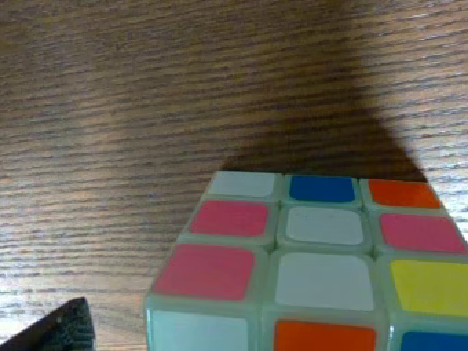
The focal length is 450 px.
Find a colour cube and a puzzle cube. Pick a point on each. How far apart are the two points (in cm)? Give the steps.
Colour cube: pixel (322, 303), depth ≈ 6.7 cm
Puzzle cube: pixel (325, 332), depth ≈ 6.5 cm
Gap across the image ≈ 0.4 cm
Depth gap = 6.7 - 6.5 = 0.2 cm
Total distance = sqrt(gap across the image^2 + depth gap^2) = sqrt(0.4^2 + 0.2^2) = 0.4 cm
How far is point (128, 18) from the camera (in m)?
0.111
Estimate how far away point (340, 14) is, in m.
0.105
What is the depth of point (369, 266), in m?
0.076
